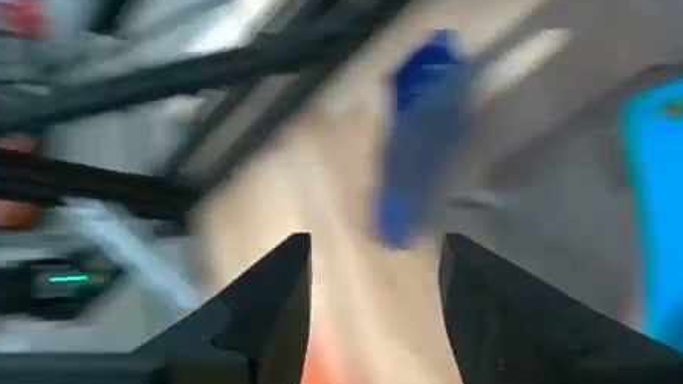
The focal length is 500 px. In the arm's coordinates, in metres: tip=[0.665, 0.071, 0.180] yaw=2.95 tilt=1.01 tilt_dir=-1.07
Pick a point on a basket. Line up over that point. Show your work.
Basket: at (553, 139)
Spot straight below the gripper: (623, 300)
Gap right in the picture ≈ -0.017 m
Gap up in the picture ≈ 0.080 m
Picture right, in the arm's axes = (cos(yaw), sin(yaw)) = (cos(2.95), sin(2.95)) = (-0.982, 0.190)
Picture up, in the arm's axes = (-sin(yaw), cos(yaw)) = (-0.190, -0.982)
Move = gap right × picture right + gap up × picture up = -0.017 × (-0.982, 0.190) + 0.080 × (-0.190, -0.982) = (0.001, -0.082) m
New position = tip + move = (0.665, 0.071) + (0.001, -0.082) = (0.666, -0.011) m
Distance to move = √(0.001² + (-0.082)²) = 0.082 m
Lined up before moving (within 0.02 m)? 0.082 ≥ 0.02, so no
